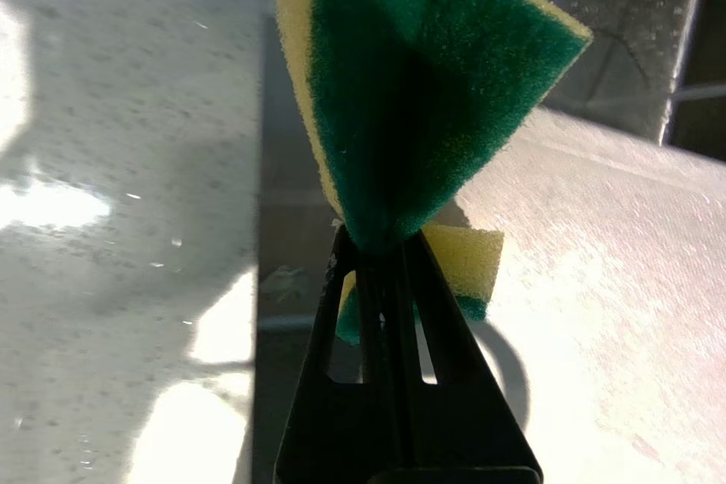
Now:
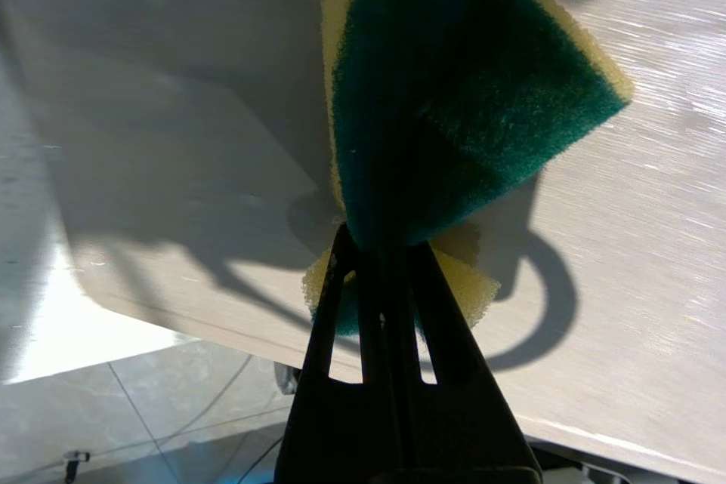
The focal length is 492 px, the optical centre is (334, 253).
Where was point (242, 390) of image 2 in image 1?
out of view
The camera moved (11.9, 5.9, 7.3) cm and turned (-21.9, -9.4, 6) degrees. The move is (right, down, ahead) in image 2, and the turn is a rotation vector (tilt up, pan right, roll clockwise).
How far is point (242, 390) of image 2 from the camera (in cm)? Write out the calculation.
Match in image 1: out of view, so can't triangulate
Depth by eye ~ 142.5 cm
